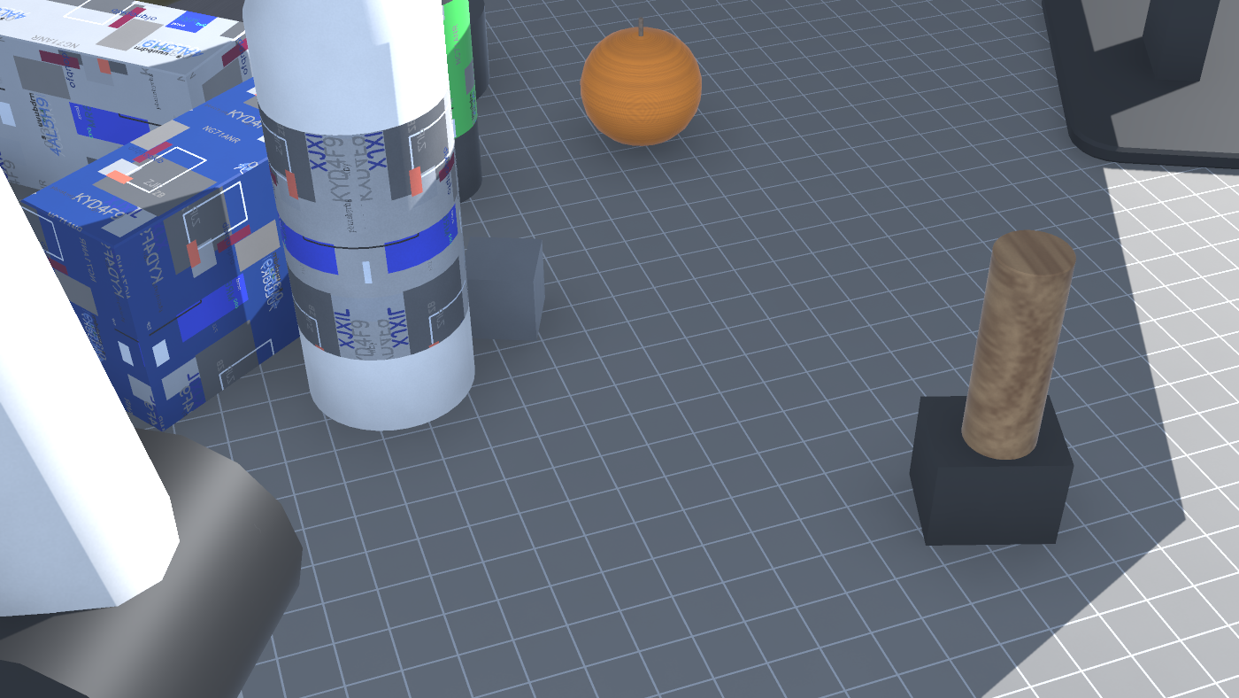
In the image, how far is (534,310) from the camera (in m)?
0.709

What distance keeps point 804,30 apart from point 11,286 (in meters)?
0.724

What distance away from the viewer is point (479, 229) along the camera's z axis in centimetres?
79.5

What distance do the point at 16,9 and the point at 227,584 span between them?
529 millimetres

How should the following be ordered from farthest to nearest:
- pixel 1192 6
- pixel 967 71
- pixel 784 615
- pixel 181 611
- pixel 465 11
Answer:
1. pixel 967 71
2. pixel 1192 6
3. pixel 465 11
4. pixel 784 615
5. pixel 181 611

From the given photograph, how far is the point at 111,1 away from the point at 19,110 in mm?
75

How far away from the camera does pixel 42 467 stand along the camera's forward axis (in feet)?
1.071

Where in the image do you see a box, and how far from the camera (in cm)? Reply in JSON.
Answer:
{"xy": [174, 257], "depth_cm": 63.9}

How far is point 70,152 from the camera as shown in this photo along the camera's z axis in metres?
0.801

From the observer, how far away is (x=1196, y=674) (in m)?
0.560

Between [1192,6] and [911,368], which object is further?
[1192,6]

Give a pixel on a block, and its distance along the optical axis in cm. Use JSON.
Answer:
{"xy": [505, 287], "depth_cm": 70.2}

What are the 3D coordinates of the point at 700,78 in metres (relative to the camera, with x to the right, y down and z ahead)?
(0.045, -0.150, 0.842)

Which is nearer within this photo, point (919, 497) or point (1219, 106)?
point (919, 497)

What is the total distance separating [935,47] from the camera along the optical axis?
0.948m

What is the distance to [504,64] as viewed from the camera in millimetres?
937

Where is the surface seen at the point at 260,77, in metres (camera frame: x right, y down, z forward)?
(-0.137, -0.104, 0.580)

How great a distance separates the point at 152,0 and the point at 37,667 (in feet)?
2.256

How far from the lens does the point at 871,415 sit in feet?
2.216
